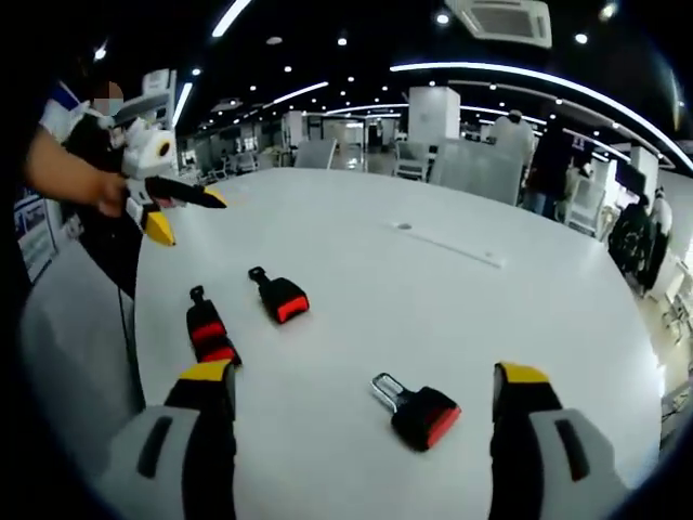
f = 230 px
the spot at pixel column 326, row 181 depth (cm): 107
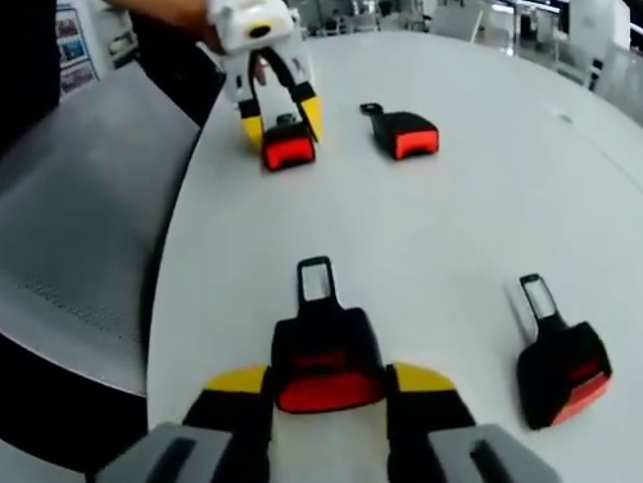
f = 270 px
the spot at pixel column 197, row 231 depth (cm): 22
